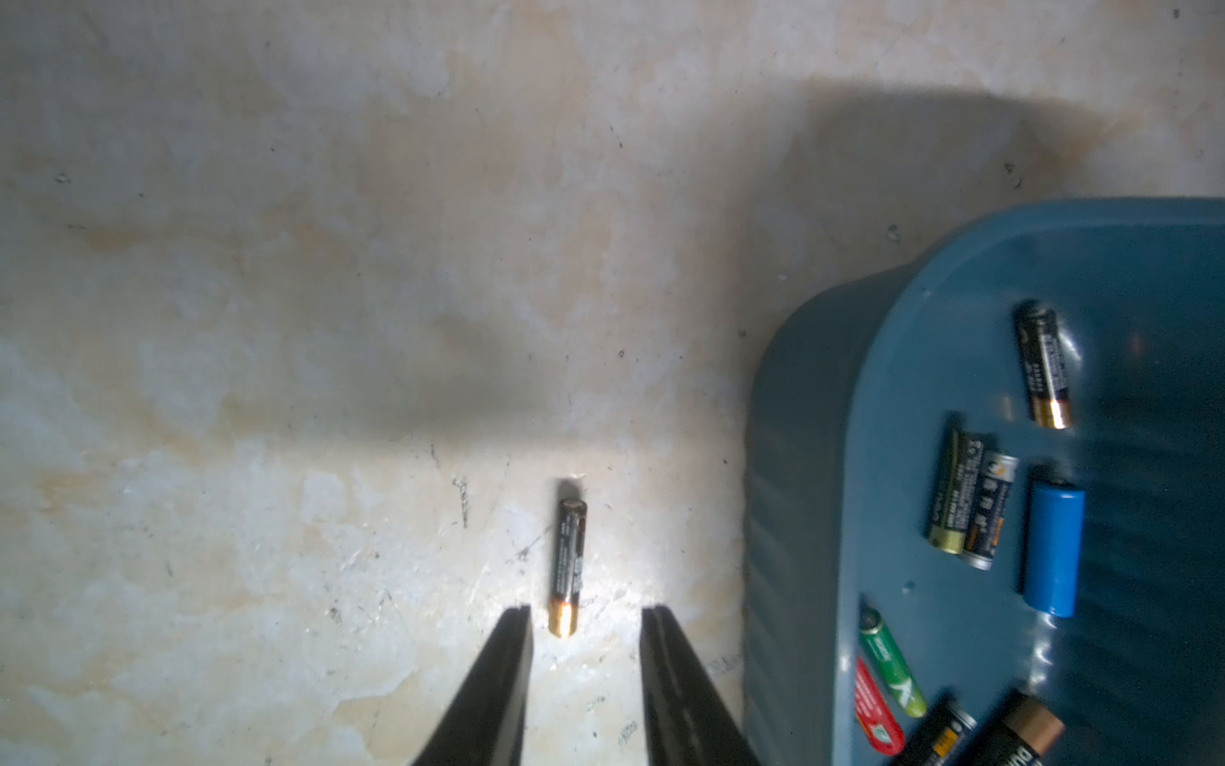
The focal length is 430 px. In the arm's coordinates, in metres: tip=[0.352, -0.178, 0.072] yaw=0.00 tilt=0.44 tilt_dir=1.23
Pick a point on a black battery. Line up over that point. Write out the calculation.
Black battery: pixel (569, 564)
Where the gripper would land: (575, 537)
Gap right in the image ~ -0.002 m
Gap up in the image ~ -0.009 m
Image right, in the arm's axes = (cos(yaw), sin(yaw)) = (cos(0.00), sin(0.00)) = (1.000, 0.000)
Image up, in the arm's axes = (-sin(yaw), cos(yaw)) = (0.000, 1.000)
Move = gap right * image right + gap up * image up = -0.002 * (1.000, 0.000) + (-0.009) * (0.000, 1.000) = (-0.002, -0.009) m
Goal = tip + move = (0.352, -0.178) + (-0.002, -0.009) = (0.350, -0.187) m
Distance to move = sqrt((-0.002)**2 + (-0.009)**2) = 0.009 m
Lined up before the move (within 0.02 m)? 0.009 < 0.02, so yes
